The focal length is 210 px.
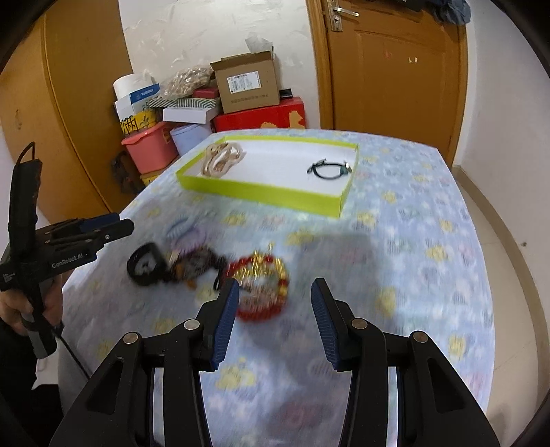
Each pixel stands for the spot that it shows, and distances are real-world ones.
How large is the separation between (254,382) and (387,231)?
205mm

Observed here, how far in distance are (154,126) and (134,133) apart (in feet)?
0.336

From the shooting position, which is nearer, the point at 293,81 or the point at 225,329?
the point at 225,329

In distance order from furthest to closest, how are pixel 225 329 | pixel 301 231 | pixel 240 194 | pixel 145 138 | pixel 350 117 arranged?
pixel 350 117, pixel 145 138, pixel 240 194, pixel 301 231, pixel 225 329

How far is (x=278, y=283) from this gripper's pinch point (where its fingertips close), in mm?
66

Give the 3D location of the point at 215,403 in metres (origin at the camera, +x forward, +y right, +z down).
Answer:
(0.123, -0.047, 0.137)

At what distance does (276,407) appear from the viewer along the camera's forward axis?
11.7 cm

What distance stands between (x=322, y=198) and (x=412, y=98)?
3.456 ft

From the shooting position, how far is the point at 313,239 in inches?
8.95

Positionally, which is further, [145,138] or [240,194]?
[145,138]

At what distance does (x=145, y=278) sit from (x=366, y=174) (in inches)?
13.22

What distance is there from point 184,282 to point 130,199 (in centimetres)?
90.1

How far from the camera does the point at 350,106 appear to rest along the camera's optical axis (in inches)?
33.20

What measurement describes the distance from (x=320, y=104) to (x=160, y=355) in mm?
1087

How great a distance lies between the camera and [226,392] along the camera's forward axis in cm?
12.9

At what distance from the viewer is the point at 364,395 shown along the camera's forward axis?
0.140 ft

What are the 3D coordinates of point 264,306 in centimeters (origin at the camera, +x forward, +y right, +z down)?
(17.7, -0.8, 6.6)

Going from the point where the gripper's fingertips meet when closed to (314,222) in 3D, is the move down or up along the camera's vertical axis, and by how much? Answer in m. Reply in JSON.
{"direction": "up", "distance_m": 0.046}

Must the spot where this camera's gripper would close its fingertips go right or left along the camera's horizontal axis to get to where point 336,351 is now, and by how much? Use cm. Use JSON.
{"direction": "right", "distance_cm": 2.2}

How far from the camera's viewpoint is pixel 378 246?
0.206m

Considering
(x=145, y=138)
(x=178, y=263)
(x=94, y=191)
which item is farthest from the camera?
(x=145, y=138)

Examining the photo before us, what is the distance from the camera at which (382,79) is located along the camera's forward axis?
71.3cm

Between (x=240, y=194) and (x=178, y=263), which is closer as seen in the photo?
(x=178, y=263)

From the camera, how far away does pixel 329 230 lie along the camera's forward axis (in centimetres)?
23.3

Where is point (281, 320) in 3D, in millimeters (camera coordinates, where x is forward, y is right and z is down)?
(170, 7, 77)

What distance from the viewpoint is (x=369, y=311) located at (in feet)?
0.528

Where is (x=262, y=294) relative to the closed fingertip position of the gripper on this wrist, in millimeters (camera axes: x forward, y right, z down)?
(59, -11, 22)
